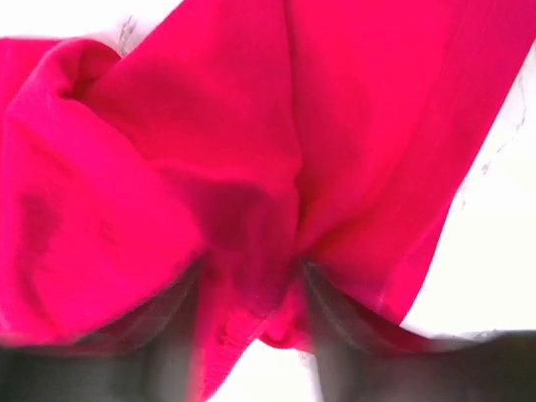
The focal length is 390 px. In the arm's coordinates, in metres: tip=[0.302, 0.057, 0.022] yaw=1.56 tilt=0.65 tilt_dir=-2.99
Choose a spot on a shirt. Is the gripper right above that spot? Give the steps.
Shirt: at (239, 140)
Going straight down, the gripper lands at: (251, 263)
Offset right in the image ≈ -0.004 m
Offset up in the image ≈ 0.047 m
Image right, in the arm's axes = (cos(yaw), sin(yaw)) = (cos(1.56), sin(1.56)) = (0.011, 1.000)
Image up, in the arm's axes = (-sin(yaw), cos(yaw)) = (-1.000, 0.011)
Move = offset right × image right + offset up × image up = -0.004 × (0.011, 1.000) + 0.047 × (-1.000, 0.011) = (-0.047, -0.003) m
New position = tip + move = (0.302, 0.057) + (-0.047, -0.003) = (0.255, 0.054) m
Distance to move = √((-0.047)² + (-0.003)²) = 0.047 m
Lined up (within 0.02 m)? 0.047 ≥ 0.02, so no
